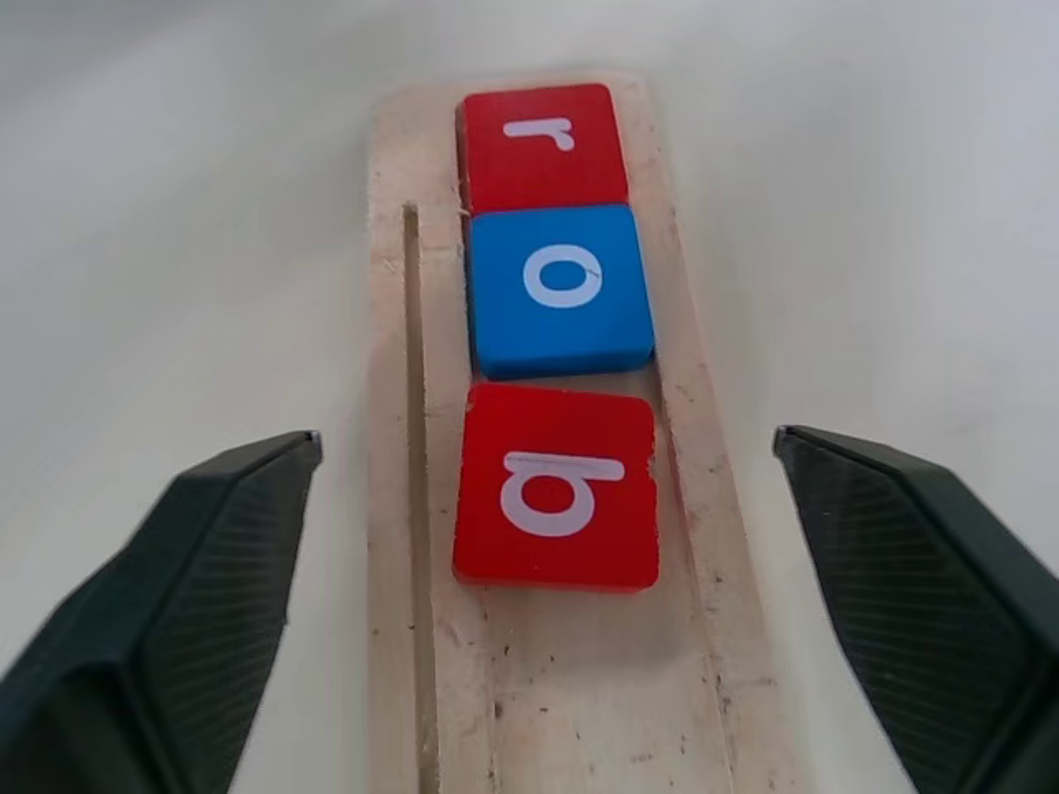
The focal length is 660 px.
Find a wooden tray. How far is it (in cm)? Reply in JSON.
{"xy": [508, 690], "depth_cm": 10.7}
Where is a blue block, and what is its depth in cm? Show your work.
Pixel: (571, 257)
Endpoints: (470, 297), (643, 286)
Apparent size = sqrt((643 - 470)^2 + (297 - 286)^2) = 173 px
Physical size: about 3.4 cm
Distance from the camera = focal length * physical size / apparent size = 660 * 3.4 / 173 = 13.0 cm
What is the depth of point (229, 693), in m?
0.069
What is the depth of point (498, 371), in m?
0.123
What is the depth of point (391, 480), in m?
0.119
